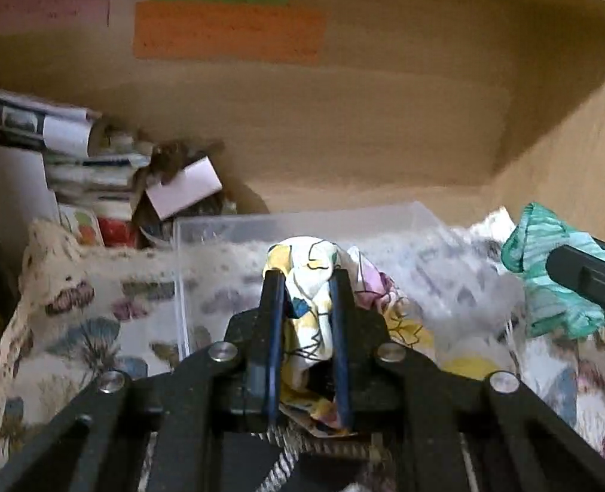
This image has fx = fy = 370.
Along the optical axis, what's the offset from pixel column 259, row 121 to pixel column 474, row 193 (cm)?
15.5 cm
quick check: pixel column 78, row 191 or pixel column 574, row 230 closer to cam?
pixel column 574, row 230
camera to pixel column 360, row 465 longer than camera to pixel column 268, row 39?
no
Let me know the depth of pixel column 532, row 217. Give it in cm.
16.8 cm
